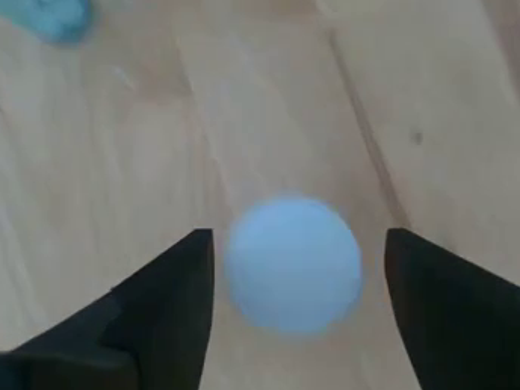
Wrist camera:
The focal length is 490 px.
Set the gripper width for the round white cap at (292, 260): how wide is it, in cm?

2.5 centimetres or so.

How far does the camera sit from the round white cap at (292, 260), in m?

Depth: 0.089 metres.

